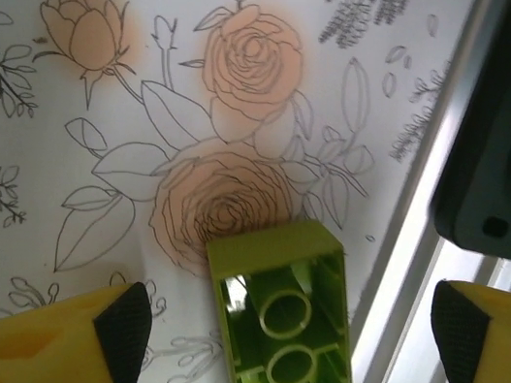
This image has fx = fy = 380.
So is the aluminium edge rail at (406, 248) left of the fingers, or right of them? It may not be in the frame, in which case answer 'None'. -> Right.
